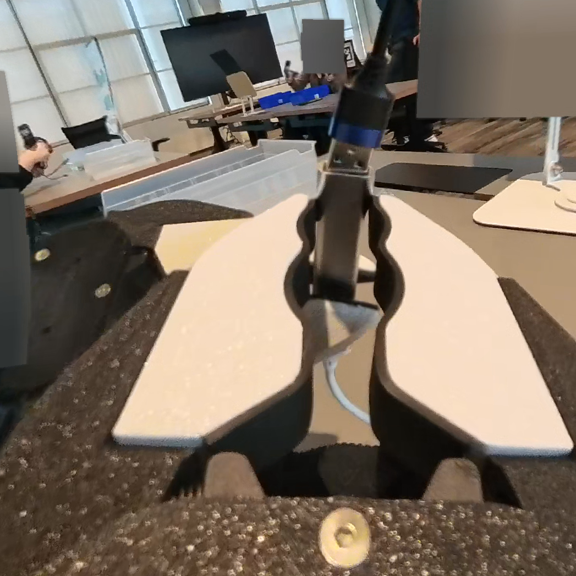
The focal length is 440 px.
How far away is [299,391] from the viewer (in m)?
0.074

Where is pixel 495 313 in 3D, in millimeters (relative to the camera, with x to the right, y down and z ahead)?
(41, 5, 84)

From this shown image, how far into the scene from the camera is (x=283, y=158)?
60.4 cm

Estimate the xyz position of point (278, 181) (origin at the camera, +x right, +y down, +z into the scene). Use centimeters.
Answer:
(-0.8, -15.2, 61.1)

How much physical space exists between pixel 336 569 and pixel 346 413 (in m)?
0.243

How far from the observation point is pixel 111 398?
7.5 cm

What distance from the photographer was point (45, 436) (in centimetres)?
7.1

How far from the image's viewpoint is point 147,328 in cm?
8.6

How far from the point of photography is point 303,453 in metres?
0.274

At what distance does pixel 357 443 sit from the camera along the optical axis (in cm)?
26.6

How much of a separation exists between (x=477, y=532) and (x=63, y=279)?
18.1cm

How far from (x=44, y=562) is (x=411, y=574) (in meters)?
0.041

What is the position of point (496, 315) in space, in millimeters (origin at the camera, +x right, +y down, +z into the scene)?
(41, 5, 83)

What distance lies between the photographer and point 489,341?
78 mm

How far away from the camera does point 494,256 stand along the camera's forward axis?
39.5 cm
